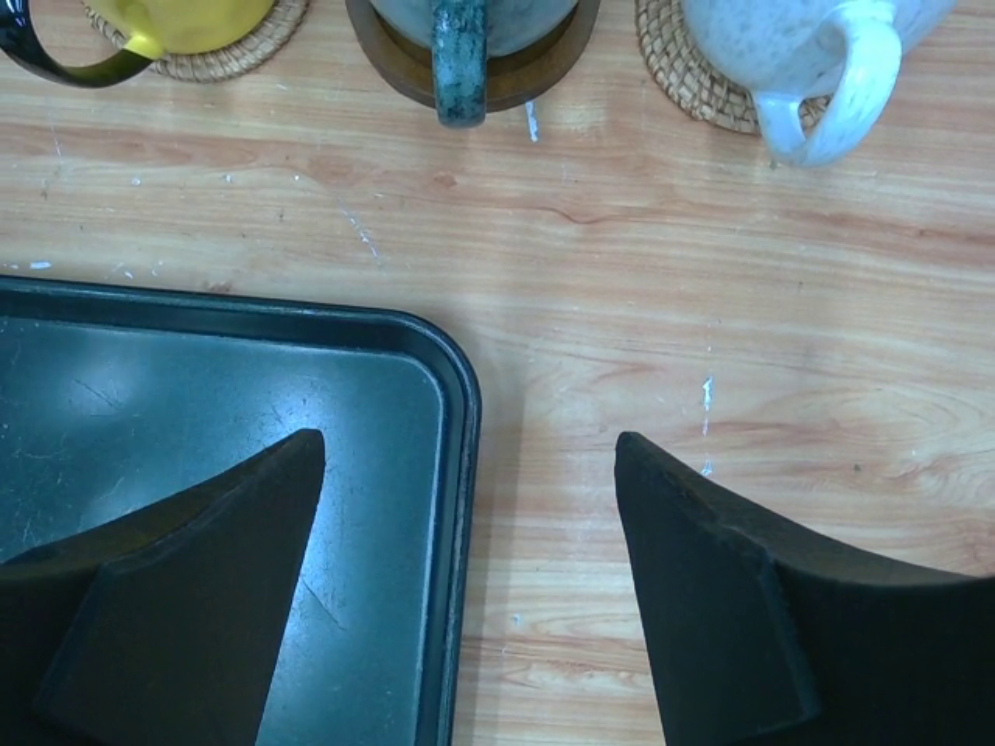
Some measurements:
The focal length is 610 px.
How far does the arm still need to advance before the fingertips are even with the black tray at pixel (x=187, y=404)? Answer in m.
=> Close to 0.070 m.
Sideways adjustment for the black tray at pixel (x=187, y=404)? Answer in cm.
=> Around 12.2 cm left.
